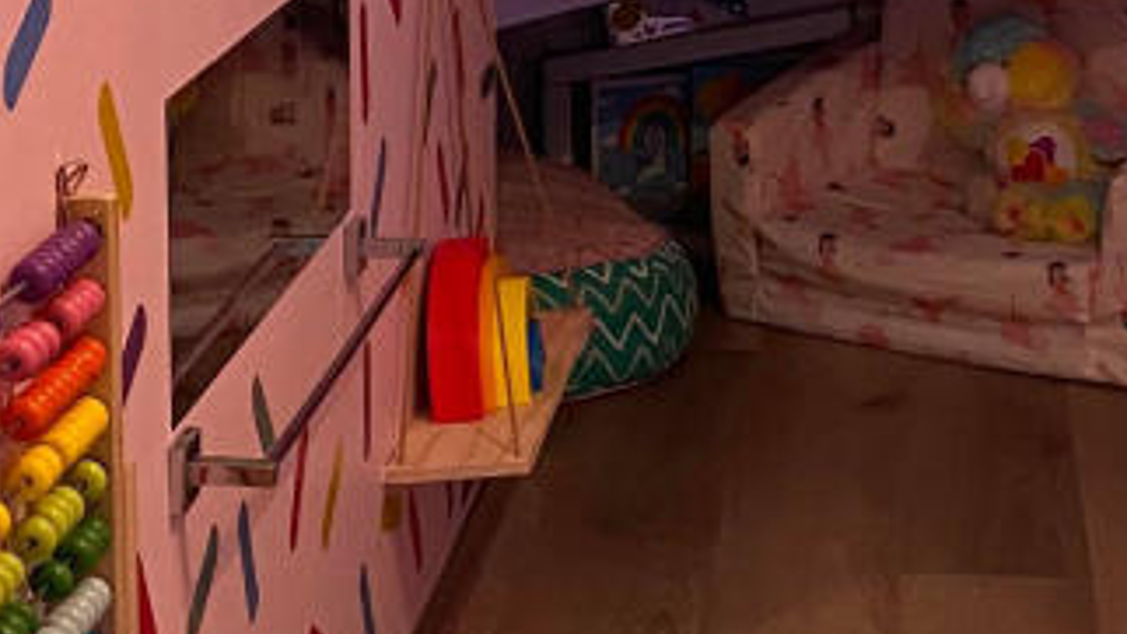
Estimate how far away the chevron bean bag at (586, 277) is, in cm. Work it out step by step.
Edge pixels: (509, 153), (620, 392)
Real size ≈ 37.9 cm
Size in pixels = √((620 − 509)² + (392 − 153)²) = 264 px
Focal length ≈ 3010 px
Depth = focal length × real size / size in pixels = 3010 × 37.9 / 264 = 432.1 cm
